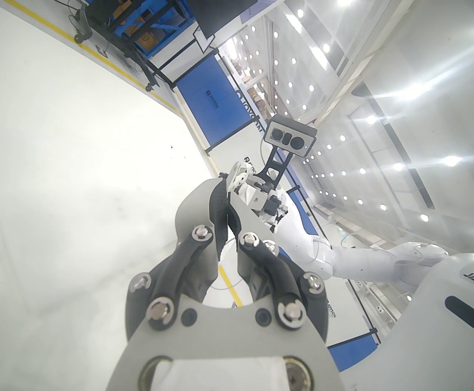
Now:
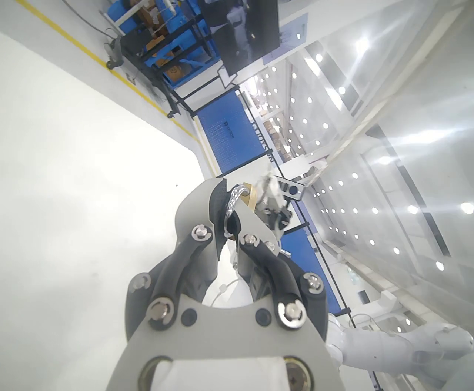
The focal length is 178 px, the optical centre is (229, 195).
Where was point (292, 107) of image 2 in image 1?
[276, 70]
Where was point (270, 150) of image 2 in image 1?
[257, 117]
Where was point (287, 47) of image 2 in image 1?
[265, 2]
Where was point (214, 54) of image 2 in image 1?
[188, 15]
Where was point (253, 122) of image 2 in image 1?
[237, 90]
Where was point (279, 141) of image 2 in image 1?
[265, 109]
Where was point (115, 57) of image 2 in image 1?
[82, 29]
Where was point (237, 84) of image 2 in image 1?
[215, 47]
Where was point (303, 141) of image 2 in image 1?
[290, 107]
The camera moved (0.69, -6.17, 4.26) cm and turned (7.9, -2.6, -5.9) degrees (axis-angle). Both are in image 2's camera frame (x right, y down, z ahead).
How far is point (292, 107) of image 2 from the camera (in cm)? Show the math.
Same point in image 1: (276, 70)
Lens distortion: small
Without the rotation = (276, 70) rotated by (-7.9, 2.6, 5.9) degrees = (291, 108)
Parallax in x = 291 - 292 = -1 px, too small to triangulate
Depth by eye ≈ 666.5 cm
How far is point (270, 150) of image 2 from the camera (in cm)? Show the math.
Same point in image 1: (257, 117)
Lens distortion: small
Without the rotation = (257, 117) rotated by (-7.9, 2.6, 5.9) degrees = (270, 148)
Parallax in y = 148 - 150 = -2 px, too small to triangulate
Depth by eye ≈ 326.3 cm
